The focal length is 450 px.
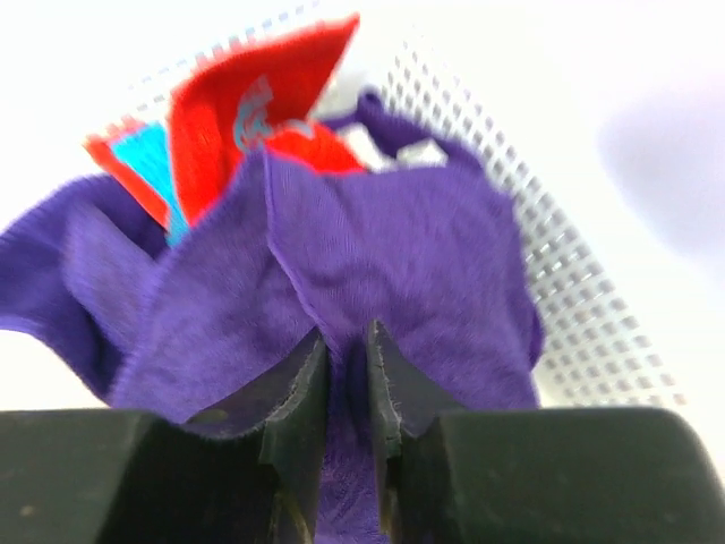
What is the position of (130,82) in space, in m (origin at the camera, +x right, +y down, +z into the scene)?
(-0.130, -0.107, 0.246)

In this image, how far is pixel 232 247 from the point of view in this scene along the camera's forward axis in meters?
0.170

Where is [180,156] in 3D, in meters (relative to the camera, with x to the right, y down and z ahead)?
(-0.077, -0.049, 0.186)

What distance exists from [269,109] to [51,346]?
0.539 ft

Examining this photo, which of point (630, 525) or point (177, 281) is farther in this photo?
point (177, 281)

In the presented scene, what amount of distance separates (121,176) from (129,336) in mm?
75

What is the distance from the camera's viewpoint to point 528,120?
228 millimetres

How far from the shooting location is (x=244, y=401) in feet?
0.270

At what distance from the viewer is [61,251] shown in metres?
0.199

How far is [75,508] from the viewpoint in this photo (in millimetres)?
30

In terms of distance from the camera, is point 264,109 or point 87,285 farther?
point 264,109

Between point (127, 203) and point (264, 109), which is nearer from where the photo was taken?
point (127, 203)

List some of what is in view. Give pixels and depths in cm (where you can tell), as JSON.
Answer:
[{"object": "crumpled purple towel", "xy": [397, 249], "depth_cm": 17.9}, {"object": "white mesh basket", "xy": [566, 262]}]

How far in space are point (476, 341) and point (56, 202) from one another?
0.195 meters

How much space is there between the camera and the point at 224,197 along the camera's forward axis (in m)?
0.174

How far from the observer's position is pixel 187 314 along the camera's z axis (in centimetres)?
16.5

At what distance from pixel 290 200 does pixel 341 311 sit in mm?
46

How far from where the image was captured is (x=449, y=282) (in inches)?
7.18
